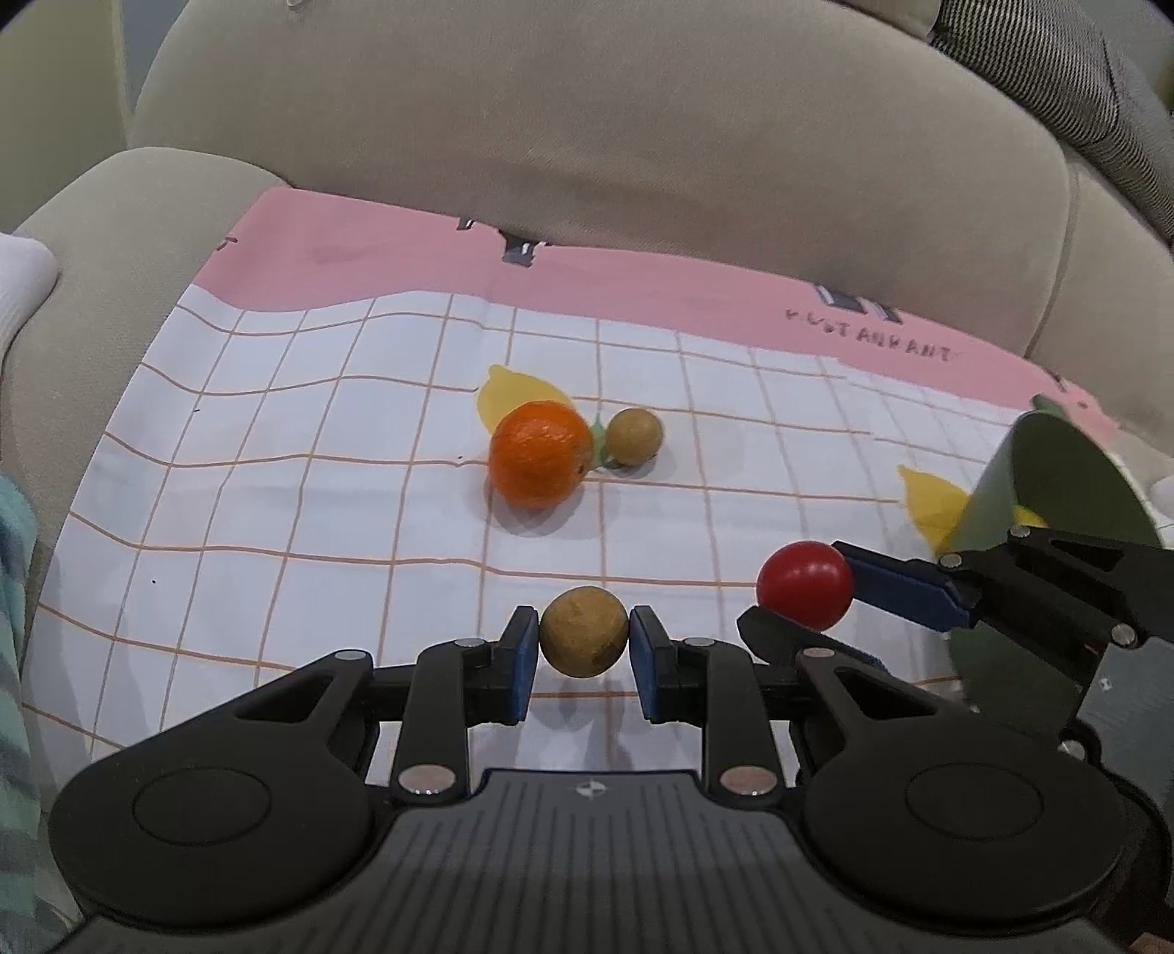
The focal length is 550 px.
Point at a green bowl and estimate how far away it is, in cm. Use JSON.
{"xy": [1056, 485], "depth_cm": 24.4}
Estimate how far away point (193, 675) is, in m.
0.169
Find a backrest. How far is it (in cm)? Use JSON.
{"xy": [587, 147], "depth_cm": 35.7}
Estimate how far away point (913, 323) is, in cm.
40.6
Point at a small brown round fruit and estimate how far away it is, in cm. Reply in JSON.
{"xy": [585, 630], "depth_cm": 14.2}
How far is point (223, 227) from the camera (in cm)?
29.6
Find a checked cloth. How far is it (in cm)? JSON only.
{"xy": [293, 514], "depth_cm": 21.2}
